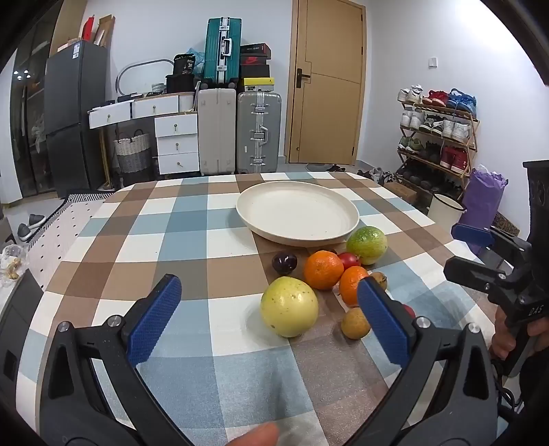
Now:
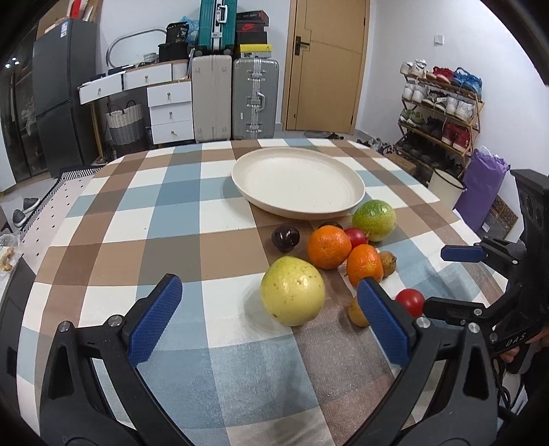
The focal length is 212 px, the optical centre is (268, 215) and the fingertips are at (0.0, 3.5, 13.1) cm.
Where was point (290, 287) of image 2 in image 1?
[286, 301]
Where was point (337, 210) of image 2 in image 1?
[332, 237]
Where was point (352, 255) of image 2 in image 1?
[344, 276]
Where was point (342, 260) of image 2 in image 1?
[335, 281]
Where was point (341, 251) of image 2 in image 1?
[333, 272]
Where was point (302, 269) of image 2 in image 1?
[297, 285]
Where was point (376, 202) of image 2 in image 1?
[368, 228]
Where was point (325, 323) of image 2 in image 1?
[319, 336]
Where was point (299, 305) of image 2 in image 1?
[294, 316]
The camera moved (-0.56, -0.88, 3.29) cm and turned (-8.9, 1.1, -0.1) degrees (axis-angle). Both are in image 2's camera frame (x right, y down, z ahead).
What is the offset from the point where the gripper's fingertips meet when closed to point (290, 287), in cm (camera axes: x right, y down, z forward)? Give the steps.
Same point in image 1: (286, 301)
Lens distortion: too large to triangulate
Depth ~ 17.5 cm
Right of the camera ~ 1.9 cm
Down from the camera ~ 6.3 cm
Offset = (right, down, depth) - fingertips = (1.9, 6.3, 17.5) - (0.0, 3.5, 13.1) = (1.9, 2.8, 4.4) cm
Between the fingers? no
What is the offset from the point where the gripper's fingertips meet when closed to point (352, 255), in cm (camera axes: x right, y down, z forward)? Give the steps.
Same point in image 1: (344, 276)
Lens distortion: small
With the camera's turn undone = (344, 276) rotated by (8.9, -1.1, 0.1) degrees = (337, 241)
Disparity in x = 337 - 352 = -15 px
Pixels from centre = 337 - 268 = 69 px
Depth = (focal length * move right - pixels from centre * move ahead) / disparity = (212 * (-0.56) - 69 * 3.29) / (-15) = (-118.72 - 227.01) / (-15) = -345.73 / (-15) = 23.0 cm
Right of the camera ~ 9.8 cm
Down from the camera ~ 4.7 cm
Offset = (right, down, depth) - fingertips = (9.8, 4.7, 23.0) - (0.0, 3.5, 13.1) = (9.8, 1.2, 9.9) cm
Between the fingers? no
